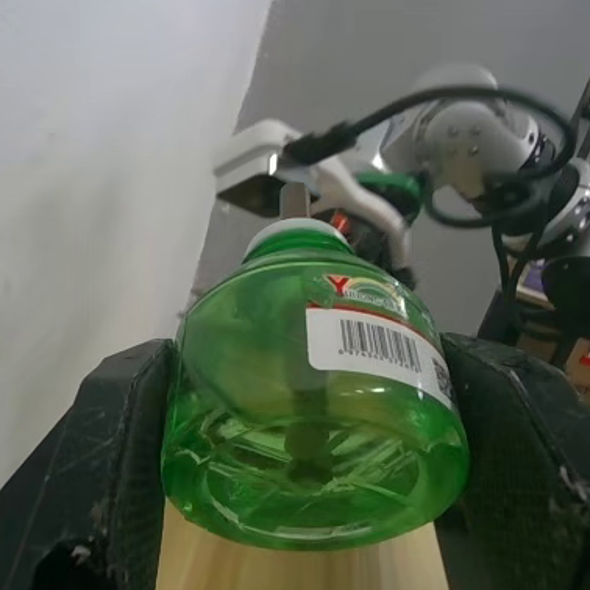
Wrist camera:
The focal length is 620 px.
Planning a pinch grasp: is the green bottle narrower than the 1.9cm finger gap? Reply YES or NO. NO
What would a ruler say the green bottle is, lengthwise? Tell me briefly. Around 5.9cm long.
